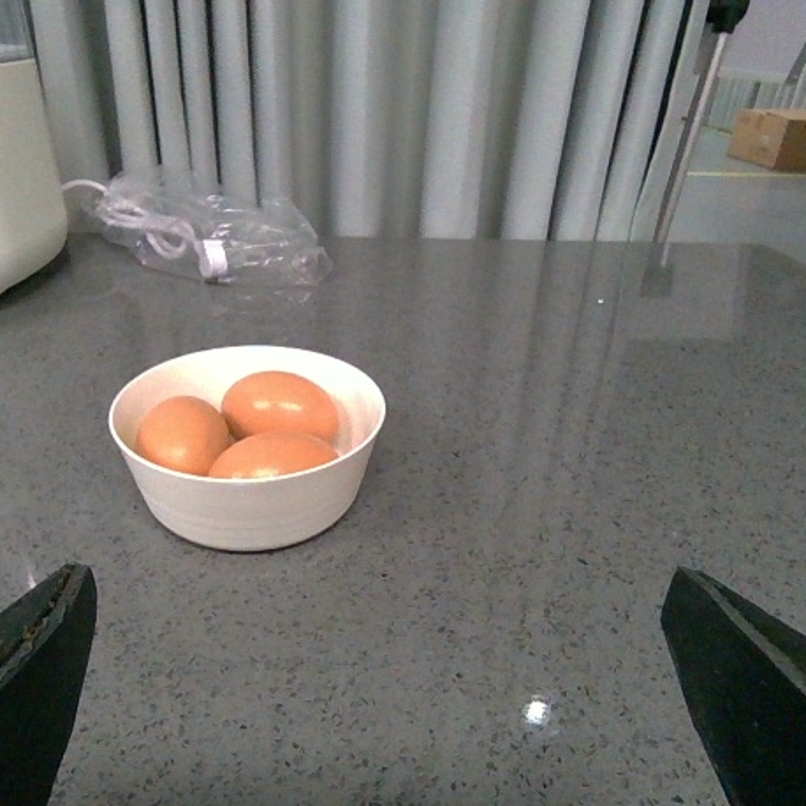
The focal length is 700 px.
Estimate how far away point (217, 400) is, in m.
0.344
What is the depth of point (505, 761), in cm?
21.1
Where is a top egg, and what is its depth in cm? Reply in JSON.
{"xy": [271, 400], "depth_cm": 32.4}
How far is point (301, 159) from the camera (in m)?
0.683
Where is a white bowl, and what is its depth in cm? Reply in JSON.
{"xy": [229, 514], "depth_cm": 26.9}
